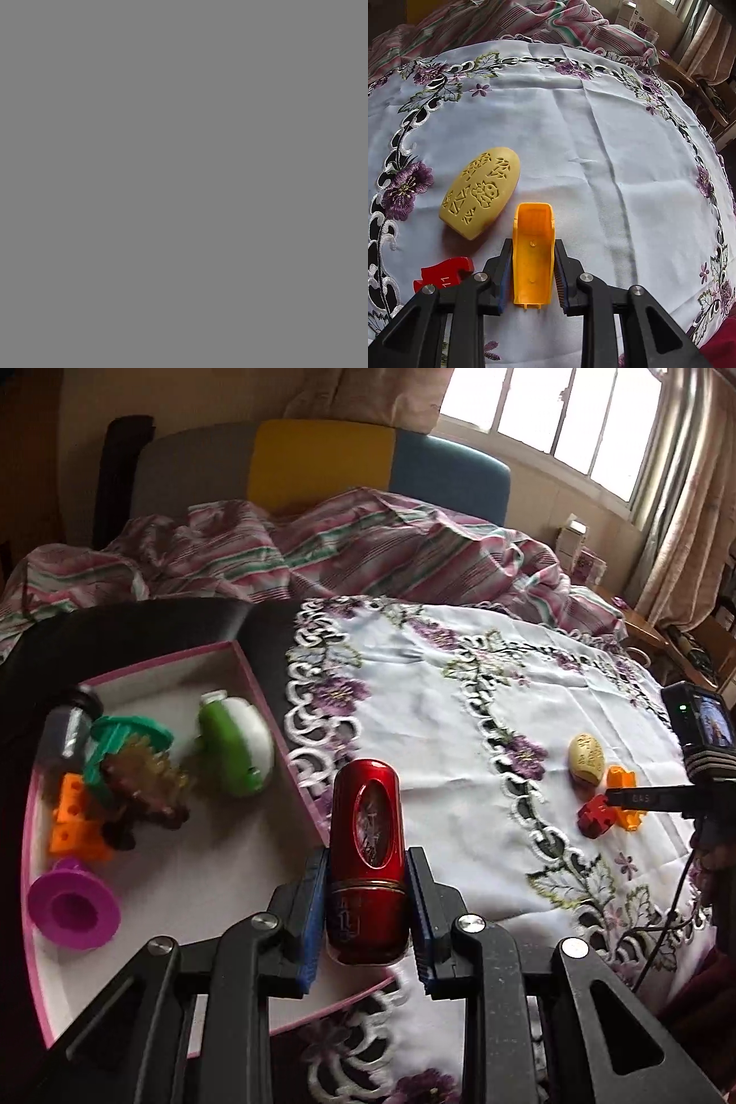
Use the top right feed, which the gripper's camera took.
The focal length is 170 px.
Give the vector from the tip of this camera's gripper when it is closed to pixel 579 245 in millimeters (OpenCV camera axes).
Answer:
(35, 1, 1)

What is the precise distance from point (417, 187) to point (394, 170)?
0.135 ft

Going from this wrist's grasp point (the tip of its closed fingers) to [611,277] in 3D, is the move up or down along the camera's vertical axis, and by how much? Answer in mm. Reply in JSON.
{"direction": "down", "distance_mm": 27}

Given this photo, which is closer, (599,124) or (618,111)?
(599,124)

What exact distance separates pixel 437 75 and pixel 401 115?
0.093 metres

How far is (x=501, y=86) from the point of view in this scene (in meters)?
0.190

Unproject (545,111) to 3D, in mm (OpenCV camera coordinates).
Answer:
(-6, -81, 183)

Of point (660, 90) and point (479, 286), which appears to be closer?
point (479, 286)

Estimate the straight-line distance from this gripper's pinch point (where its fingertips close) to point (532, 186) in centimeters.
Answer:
4.7

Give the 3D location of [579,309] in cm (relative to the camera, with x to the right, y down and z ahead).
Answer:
(1.4, 5.4, 6.1)

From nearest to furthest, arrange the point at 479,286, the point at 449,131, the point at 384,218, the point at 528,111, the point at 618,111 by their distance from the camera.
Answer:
1. the point at 479,286
2. the point at 384,218
3. the point at 449,131
4. the point at 528,111
5. the point at 618,111

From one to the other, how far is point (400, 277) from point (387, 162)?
0.117m

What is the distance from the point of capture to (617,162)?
172mm

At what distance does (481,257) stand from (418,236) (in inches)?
2.18

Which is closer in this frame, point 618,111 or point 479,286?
point 479,286

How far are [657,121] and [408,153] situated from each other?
339mm

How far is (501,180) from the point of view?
0.112 meters

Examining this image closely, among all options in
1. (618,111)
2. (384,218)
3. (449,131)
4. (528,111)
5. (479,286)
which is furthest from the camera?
(618,111)

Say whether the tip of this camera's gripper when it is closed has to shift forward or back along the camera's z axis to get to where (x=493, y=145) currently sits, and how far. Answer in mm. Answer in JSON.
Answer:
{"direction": "forward", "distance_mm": 25}

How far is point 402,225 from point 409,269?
0.124 ft

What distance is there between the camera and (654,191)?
16.8 centimetres

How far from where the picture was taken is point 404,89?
0.538ft

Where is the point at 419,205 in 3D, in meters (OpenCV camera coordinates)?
(-0.108, 0.016, 0.111)

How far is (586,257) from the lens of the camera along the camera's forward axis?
123mm

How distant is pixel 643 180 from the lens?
170 mm

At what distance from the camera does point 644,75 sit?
316 mm

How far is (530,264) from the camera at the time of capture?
0.109 m
